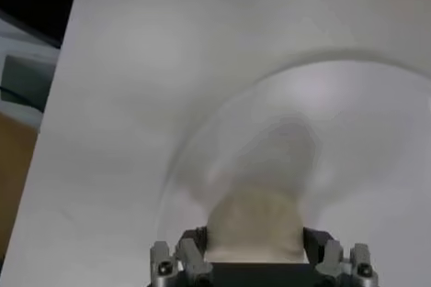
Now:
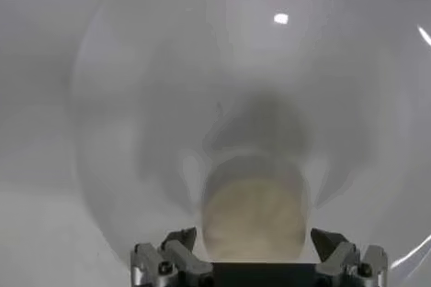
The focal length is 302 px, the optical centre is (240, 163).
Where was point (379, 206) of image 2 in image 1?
out of view
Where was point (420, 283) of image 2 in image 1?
out of view
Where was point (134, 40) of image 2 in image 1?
[220, 161]
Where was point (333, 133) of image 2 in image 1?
[395, 261]
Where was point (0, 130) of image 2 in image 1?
[94, 222]
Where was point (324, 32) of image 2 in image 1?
[394, 165]
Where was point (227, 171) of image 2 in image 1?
hidden
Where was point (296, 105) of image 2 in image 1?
[360, 230]
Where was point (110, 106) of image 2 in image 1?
[191, 216]
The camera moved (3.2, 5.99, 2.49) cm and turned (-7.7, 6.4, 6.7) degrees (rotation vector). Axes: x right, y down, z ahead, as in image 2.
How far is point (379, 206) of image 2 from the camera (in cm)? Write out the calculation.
Same point in image 1: out of view, so can't triangulate
Depth ~ 26.6 cm
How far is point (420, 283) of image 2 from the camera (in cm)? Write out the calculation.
Same point in image 1: out of view, so can't triangulate
Depth ~ 27.9 cm
